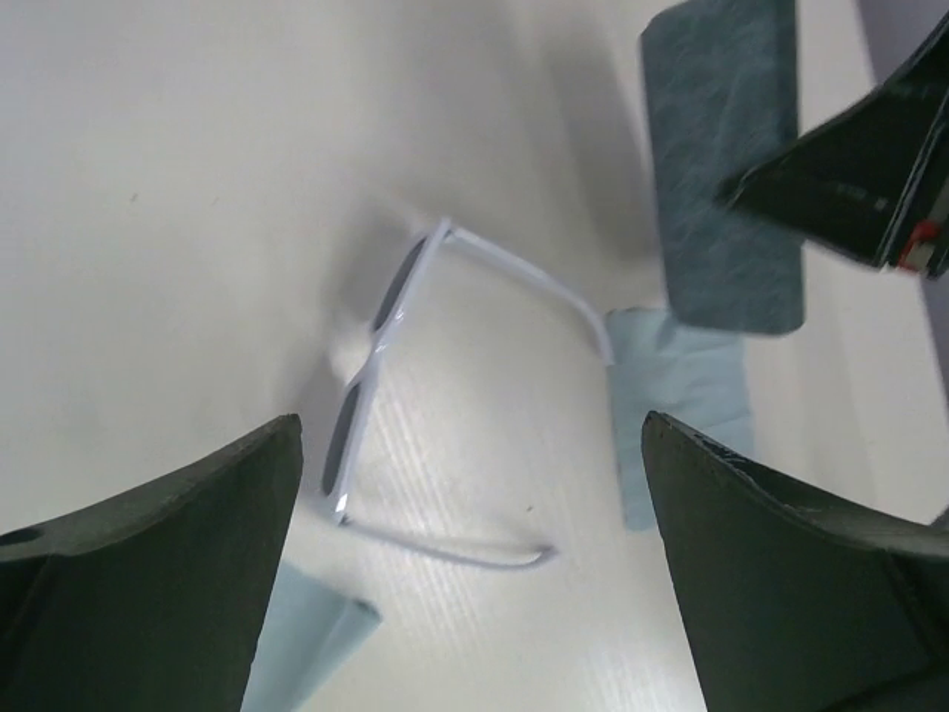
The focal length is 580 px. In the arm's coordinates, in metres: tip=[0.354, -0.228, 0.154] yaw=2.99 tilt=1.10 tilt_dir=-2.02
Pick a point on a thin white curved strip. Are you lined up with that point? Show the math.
Thin white curved strip: pixel (515, 266)
Where the gripper would land if lowered vertically: (320, 430)
Offset right in the picture ≈ 0.107 m
Offset up in the picture ≈ 0.093 m
Picture right, in the arm's axes = (cos(yaw), sin(yaw)) = (cos(2.99), sin(2.99)) = (-0.989, 0.151)
Picture up, in the arm's axes = (-sin(yaw), cos(yaw)) = (-0.151, -0.989)
Move = offset right × picture right + offset up × picture up = 0.107 × (-0.989, 0.151) + 0.093 × (-0.151, -0.989) = (-0.120, -0.076) m
New position = tip + move = (0.354, -0.228) + (-0.120, -0.076) = (0.234, -0.304) m
Length of the move = √((-0.120)² + (-0.076)²) = 0.142 m
Lined up (within 0.02 m)? 0.142 ≥ 0.02, so no
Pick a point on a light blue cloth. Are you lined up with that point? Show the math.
Light blue cloth: pixel (676, 370)
Where the gripper would land if lowered vertically: (320, 430)
Offset right in the picture ≈ 0.238 m
Offset up in the picture ≈ 0.040 m
Picture right, in the arm's axes = (cos(yaw), sin(yaw)) = (cos(2.99), sin(2.99)) = (-0.989, 0.151)
Picture up, in the arm's axes = (-sin(yaw), cos(yaw)) = (-0.151, -0.989)
Move = offset right × picture right + offset up × picture up = 0.238 × (-0.989, 0.151) + 0.040 × (-0.151, -0.989) = (-0.241, -0.004) m
New position = tip + move = (0.354, -0.228) + (-0.241, -0.004) = (0.113, -0.232) m
Length of the move = √((-0.241)² + (-0.004)²) = 0.241 m
Lined up (within 0.02 m)? 0.241 ≥ 0.02, so no
